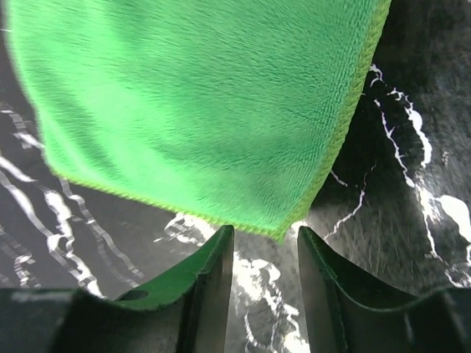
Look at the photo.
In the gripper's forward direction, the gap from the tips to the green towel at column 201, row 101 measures 34 mm.
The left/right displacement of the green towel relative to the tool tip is 26 mm left.
